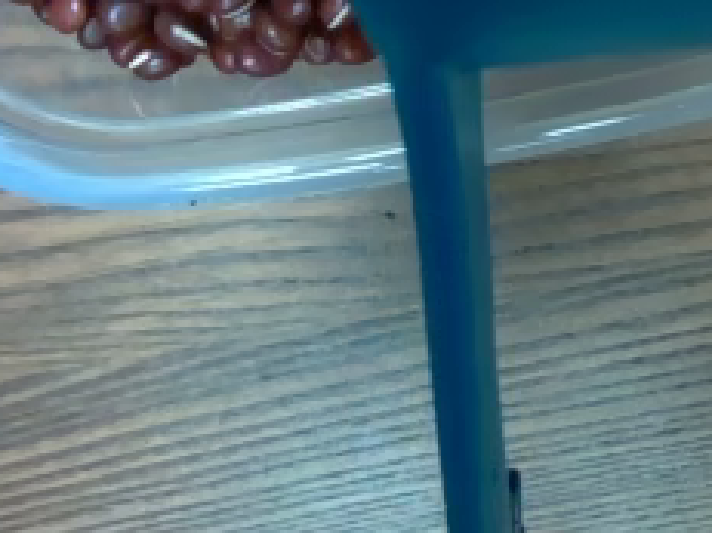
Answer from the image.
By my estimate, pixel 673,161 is 193 mm from the camera.
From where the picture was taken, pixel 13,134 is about 130 mm away.
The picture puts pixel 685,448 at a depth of 218 mm.
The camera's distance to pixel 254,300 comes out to 216 mm.
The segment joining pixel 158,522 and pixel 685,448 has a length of 123 mm.
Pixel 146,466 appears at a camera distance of 236 mm.
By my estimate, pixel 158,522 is 242 mm from the camera.
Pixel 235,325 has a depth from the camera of 219 mm.
